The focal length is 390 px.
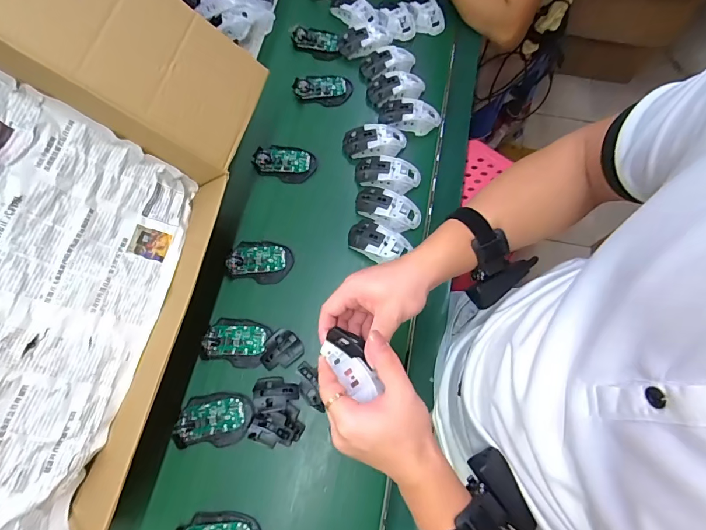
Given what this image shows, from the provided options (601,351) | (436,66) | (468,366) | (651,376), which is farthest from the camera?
(436,66)

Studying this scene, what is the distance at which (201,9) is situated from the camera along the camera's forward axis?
78.9cm

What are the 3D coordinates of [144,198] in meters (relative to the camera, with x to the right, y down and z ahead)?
(-0.301, -0.096, 0.561)

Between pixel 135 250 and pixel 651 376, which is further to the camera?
pixel 135 250

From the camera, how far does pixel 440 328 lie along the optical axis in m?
0.643

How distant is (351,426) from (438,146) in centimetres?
56.3

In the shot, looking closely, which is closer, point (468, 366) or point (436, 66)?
point (468, 366)

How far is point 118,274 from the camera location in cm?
52.1

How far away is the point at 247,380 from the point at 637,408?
50.0cm

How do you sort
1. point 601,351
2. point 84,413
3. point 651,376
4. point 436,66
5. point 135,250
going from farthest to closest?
point 436,66 → point 135,250 → point 84,413 → point 601,351 → point 651,376

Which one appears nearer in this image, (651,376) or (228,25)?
(651,376)

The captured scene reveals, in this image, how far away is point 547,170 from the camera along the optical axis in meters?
0.389

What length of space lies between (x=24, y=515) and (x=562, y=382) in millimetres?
573

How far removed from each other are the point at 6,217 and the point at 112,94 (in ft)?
0.622

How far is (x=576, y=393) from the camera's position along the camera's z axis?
28.2 cm

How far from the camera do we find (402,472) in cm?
33.8

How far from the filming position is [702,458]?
0.632 ft

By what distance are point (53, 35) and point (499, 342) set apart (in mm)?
577

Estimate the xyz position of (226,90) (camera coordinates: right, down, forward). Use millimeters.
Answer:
(-177, -243, 539)

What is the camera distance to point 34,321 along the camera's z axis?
0.465 m

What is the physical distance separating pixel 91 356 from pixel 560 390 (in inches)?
20.73

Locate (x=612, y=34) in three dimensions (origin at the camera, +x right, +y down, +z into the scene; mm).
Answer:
(936, -831, 1394)

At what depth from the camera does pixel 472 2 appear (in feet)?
2.574
